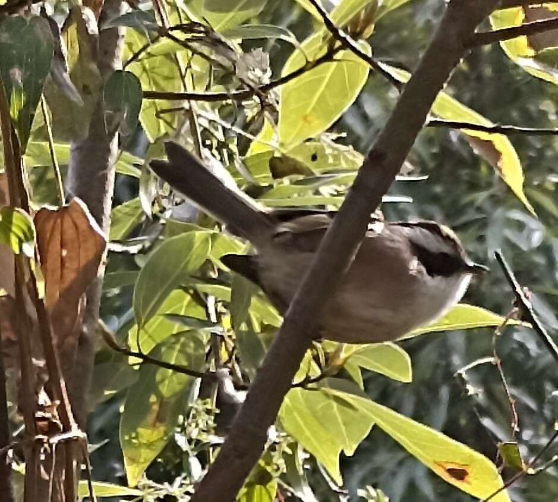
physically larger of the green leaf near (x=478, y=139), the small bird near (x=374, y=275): the small bird
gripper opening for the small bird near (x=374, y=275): 4.5 centimeters
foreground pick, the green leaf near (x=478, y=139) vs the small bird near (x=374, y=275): the green leaf
